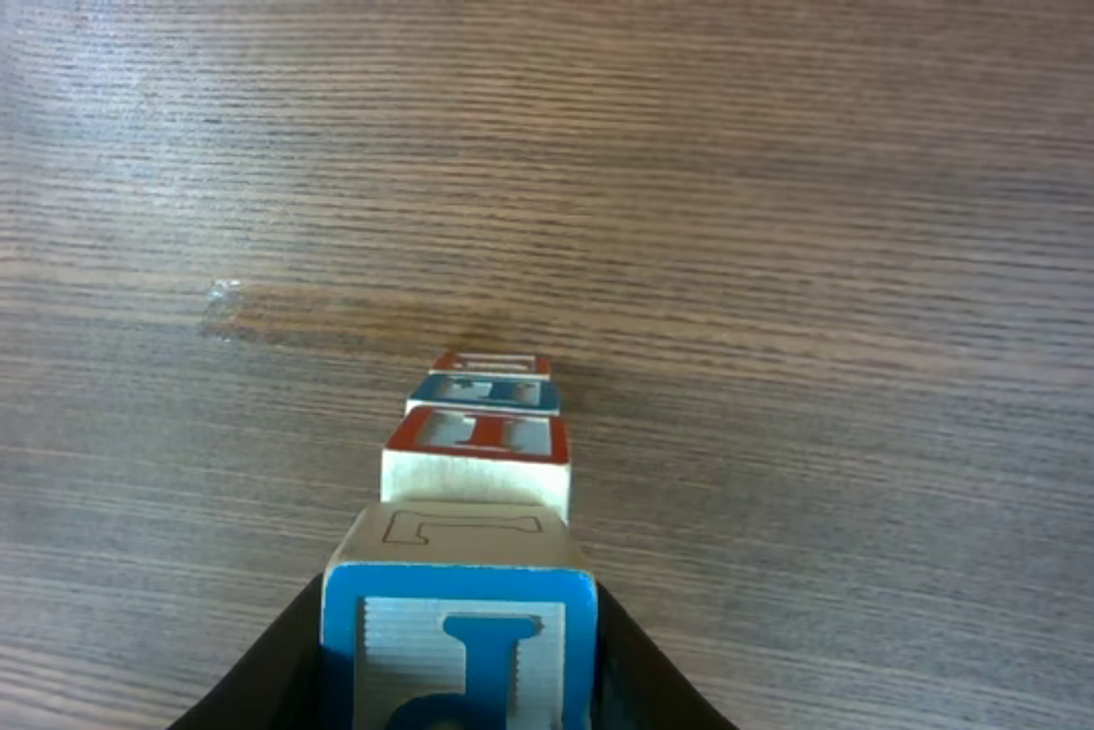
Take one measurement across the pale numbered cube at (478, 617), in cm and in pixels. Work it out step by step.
Physical size ~ 3.1 cm
Edge pixels: (322, 617), (596, 617)
Size in the image = 596 - 322 = 274 px
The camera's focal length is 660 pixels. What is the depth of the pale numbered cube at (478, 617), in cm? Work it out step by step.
Distance = focal length * physical size / size in the image = 660 * 3.1 / 274 = 7.5 cm
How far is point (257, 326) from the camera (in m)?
0.196
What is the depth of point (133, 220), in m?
0.195
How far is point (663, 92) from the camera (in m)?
0.172
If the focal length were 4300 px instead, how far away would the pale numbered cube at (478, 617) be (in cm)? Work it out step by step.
Distance = focal length * physical size / size in the image = 4300 * 3.1 / 274 = 48.6 cm
